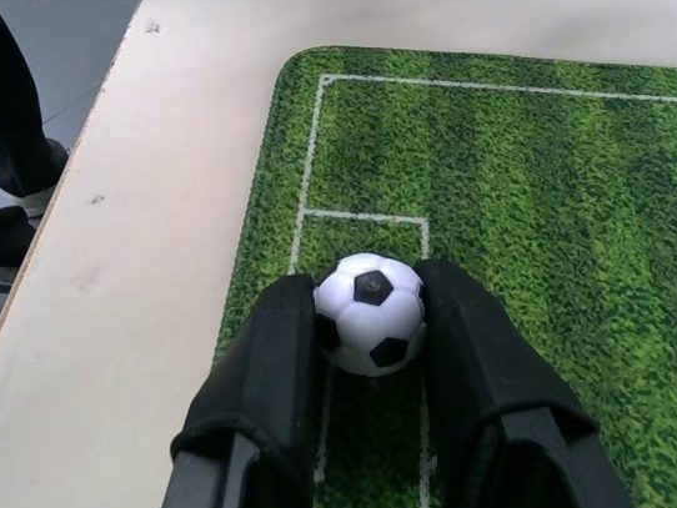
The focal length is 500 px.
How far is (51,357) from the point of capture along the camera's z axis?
0.10 meters

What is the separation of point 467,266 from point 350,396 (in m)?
0.04

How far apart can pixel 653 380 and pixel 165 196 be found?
0.11 meters

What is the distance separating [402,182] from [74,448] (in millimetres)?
88

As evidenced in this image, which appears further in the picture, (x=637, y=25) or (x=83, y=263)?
(x=637, y=25)

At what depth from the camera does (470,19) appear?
0.503ft

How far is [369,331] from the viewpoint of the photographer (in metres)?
0.08

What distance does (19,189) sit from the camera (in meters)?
0.88

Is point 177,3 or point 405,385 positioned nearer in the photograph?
point 405,385

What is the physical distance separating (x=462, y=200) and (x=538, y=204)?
18 millimetres

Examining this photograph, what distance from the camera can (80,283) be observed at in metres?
0.11

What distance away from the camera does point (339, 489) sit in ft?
0.28

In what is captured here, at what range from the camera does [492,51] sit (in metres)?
0.14

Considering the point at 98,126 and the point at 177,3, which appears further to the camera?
the point at 177,3

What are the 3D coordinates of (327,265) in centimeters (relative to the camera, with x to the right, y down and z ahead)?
(-0.2, 0.2, 10.7)

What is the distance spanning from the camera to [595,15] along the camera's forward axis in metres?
0.15

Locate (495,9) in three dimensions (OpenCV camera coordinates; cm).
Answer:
(5.1, -7.9, 15.6)

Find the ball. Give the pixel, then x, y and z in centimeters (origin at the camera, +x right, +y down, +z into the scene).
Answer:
(372, 313), at (0.6, 1.0, 8.0)
